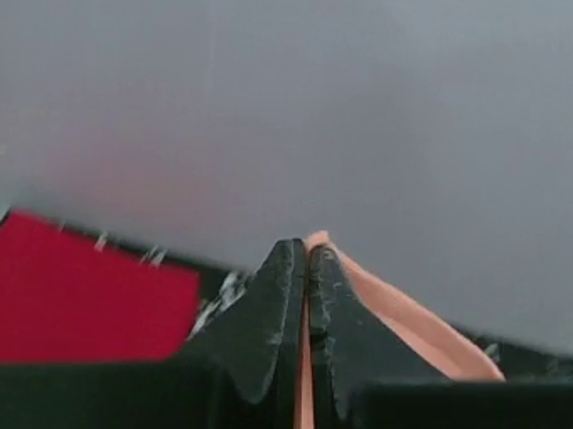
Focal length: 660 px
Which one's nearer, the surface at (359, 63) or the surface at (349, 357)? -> surface at (349, 357)
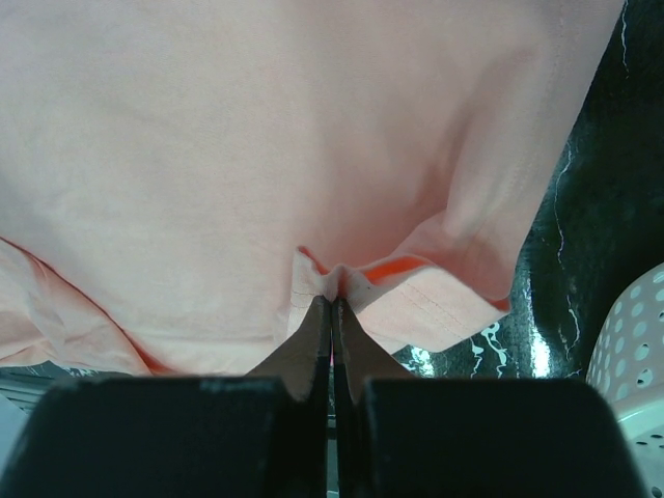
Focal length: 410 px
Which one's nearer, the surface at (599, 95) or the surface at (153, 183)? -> surface at (599, 95)
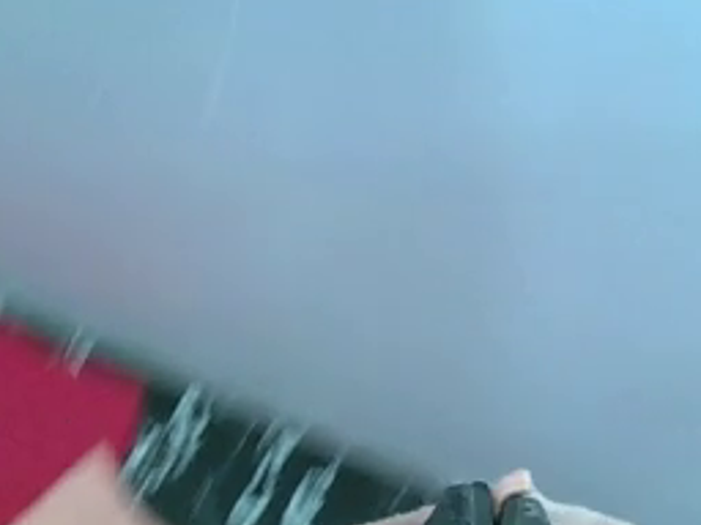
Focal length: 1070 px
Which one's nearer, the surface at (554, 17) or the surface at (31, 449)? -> surface at (554, 17)
